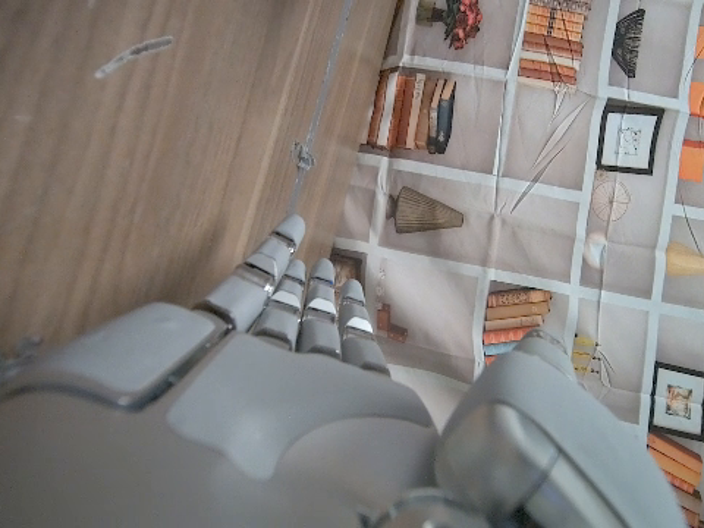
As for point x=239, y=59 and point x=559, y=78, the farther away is point x=559, y=78.
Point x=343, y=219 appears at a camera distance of 59.3 cm.
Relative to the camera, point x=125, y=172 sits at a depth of 13.0 cm.
